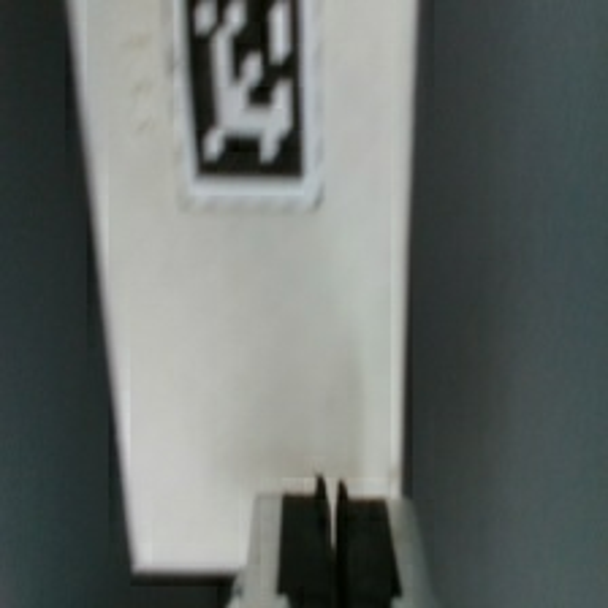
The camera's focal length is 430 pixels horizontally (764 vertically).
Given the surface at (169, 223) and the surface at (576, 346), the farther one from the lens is the surface at (576, 346).
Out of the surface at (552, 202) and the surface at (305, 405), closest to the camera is the surface at (305, 405).
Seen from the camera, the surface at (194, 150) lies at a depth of 7.6 cm.
